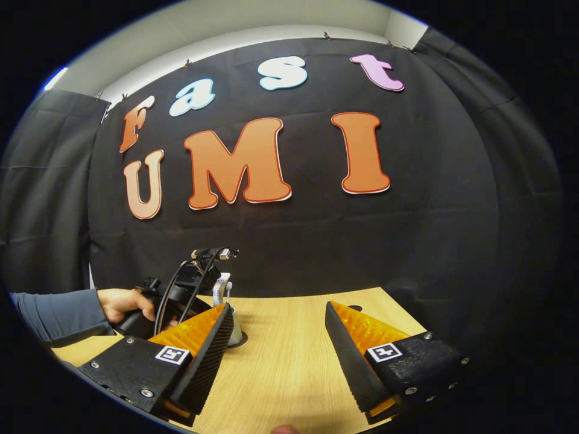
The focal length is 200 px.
Is the point at x=244, y=99 more remote from the camera than the point at x=187, y=334?
Options: No | Yes
Answer:
Yes
For this photo, is the point at x=367, y=217 or the point at x=112, y=221 closer to the camera?
Options: the point at x=112, y=221 | the point at x=367, y=217
Answer:
the point at x=367, y=217
Give me the range from the camera to the point at x=356, y=176.
Options: 10.5 inches | 20.5 inches
Answer:
20.5 inches
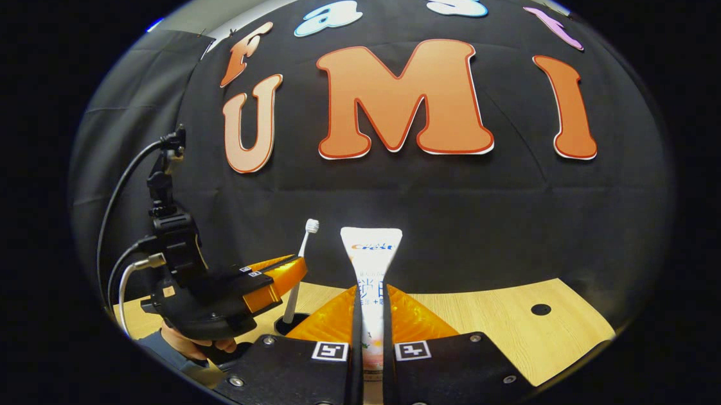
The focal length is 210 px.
Is the point at x=267, y=72 more remote from the camera than the point at x=451, y=137?
Options: Yes | No
Answer:
Yes
For this photo, is the point at x=483, y=319 or the point at x=333, y=337 closer to the camera?
Options: the point at x=483, y=319 | the point at x=333, y=337
Answer:
the point at x=333, y=337
Give me the range from the camera to the point at x=470, y=72.
Options: 11.2 inches | 4.0 inches | 6.6 inches | 18.7 inches
Answer:
11.2 inches
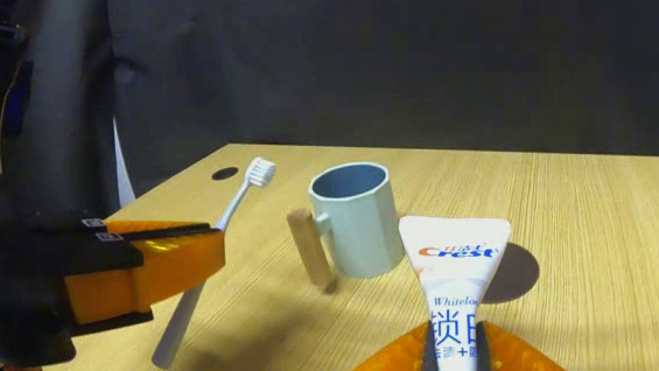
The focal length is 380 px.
Is the point at x=201, y=84 more remote from the camera than the point at x=572, y=246?
Options: Yes | No
Answer:
Yes
For this photo, is the point at x=587, y=105 or the point at x=394, y=165 closer to the camera?
Options: the point at x=394, y=165 | the point at x=587, y=105
Answer:
the point at x=587, y=105
Give me the range from the camera to the point at x=257, y=341.
Options: 7.0 inches | 11.8 inches | 4.1 inches | 20.2 inches
Answer:
11.8 inches
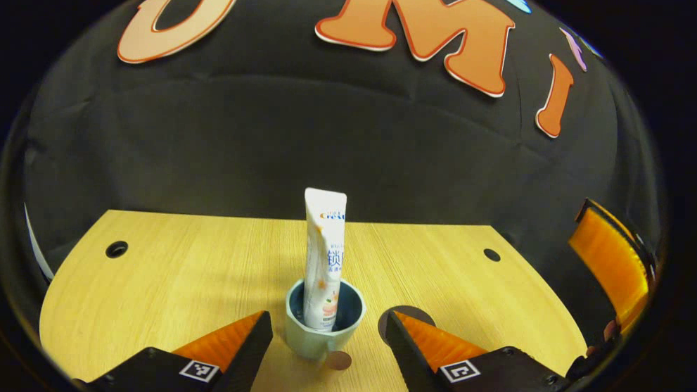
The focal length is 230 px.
Is the point at x=201, y=125 more remote from the camera than the point at x=427, y=361?
Options: No | Yes
Answer:
Yes
For this photo, is the point at x=301, y=269 or the point at x=212, y=303 closer to the camera?
Options: the point at x=212, y=303 | the point at x=301, y=269
Answer:
the point at x=212, y=303
Give me the range from the camera to the point at x=138, y=161.
Options: 10.8 inches | 6.3 inches
Answer:
10.8 inches
